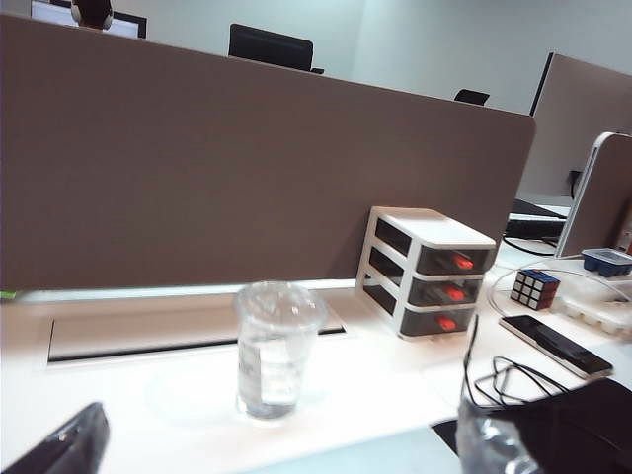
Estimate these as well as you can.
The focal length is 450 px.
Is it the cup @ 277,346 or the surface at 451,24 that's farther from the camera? surface at 451,24
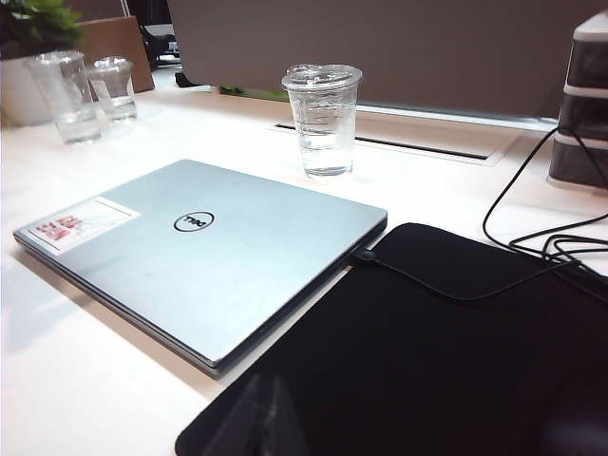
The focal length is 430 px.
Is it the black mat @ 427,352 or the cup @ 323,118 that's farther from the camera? cup
